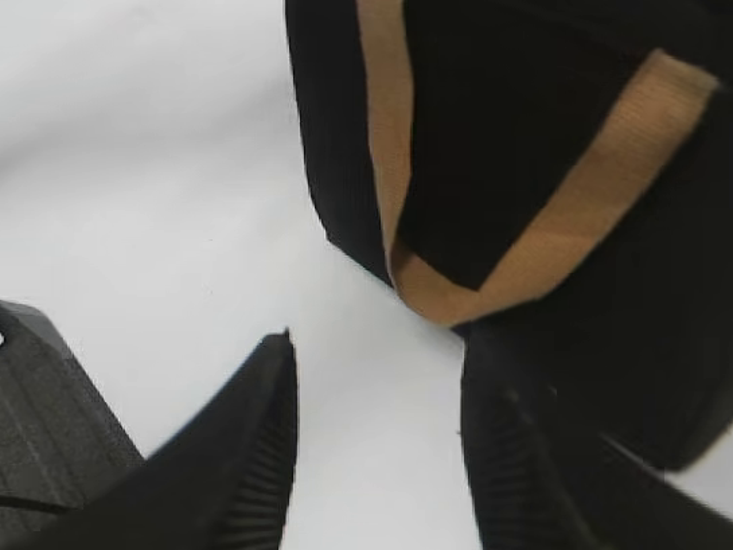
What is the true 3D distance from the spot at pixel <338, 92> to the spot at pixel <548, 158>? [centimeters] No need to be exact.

12 cm

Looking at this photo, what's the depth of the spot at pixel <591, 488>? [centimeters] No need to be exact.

7 cm

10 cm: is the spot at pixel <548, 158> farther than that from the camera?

yes

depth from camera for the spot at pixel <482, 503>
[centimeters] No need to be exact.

11 cm

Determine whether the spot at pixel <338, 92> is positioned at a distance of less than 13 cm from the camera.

no

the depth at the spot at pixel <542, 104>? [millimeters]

230 mm

